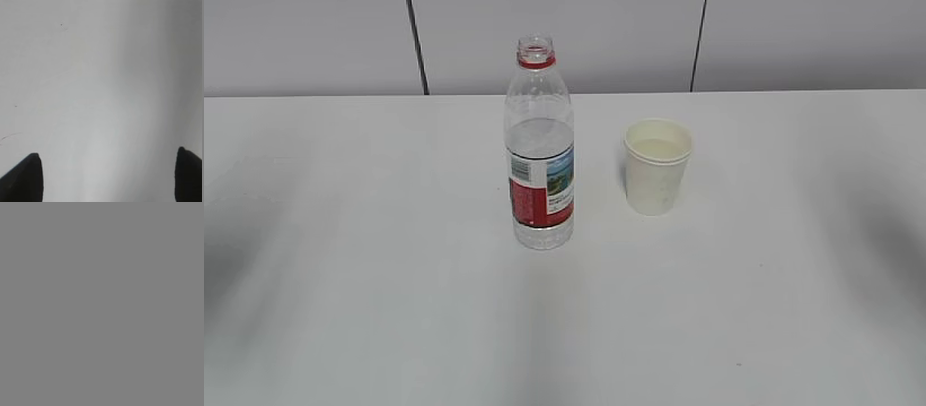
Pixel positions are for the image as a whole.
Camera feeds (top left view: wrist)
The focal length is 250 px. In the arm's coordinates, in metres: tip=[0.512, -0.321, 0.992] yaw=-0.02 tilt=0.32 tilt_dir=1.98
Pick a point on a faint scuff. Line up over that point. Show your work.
Faint scuff: pixel (8, 136)
Where the gripper would land: (126, 112)
Error right in the image ~ -0.159 m
Error up in the image ~ -0.035 m
Image right, in the arm's axes = (cos(yaw), sin(yaw)) = (cos(-0.02), sin(-0.02)) = (1.000, -0.020)
Image up, in the arm's axes = (-sin(yaw), cos(yaw)) = (0.020, 1.000)
Move = error right * image right + error up * image up = -0.159 * (1.000, -0.020) + (-0.035) * (0.020, 1.000) = (-0.160, -0.032) m
New position = tip + move = (0.512, -0.321) + (-0.160, -0.032) = (0.352, -0.353) m
Distance to move = sqrt((-0.160)**2 + (-0.032)**2) = 0.163 m
Lined up to begin with (within 0.02 m)? 0.163 >= 0.02, so no
